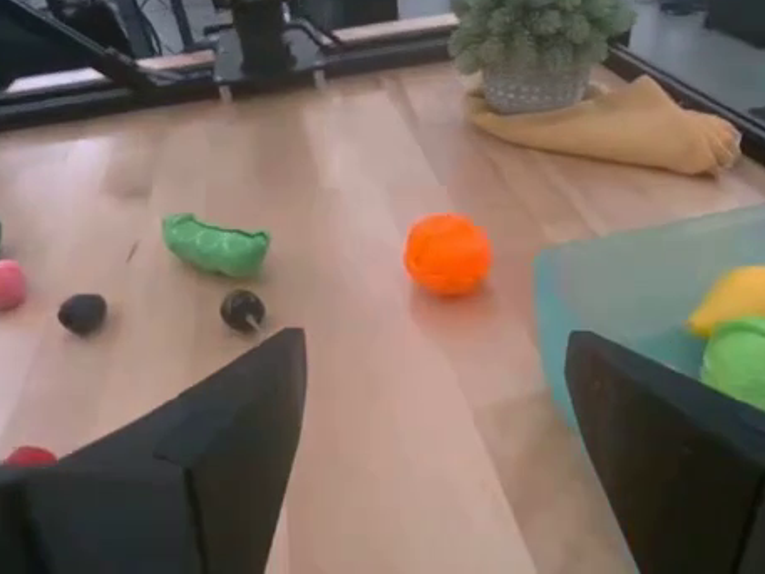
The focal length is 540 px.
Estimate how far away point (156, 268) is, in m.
0.379
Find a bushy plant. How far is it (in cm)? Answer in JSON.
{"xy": [539, 19], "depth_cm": 40.8}
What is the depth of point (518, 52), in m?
0.427
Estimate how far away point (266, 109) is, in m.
0.582
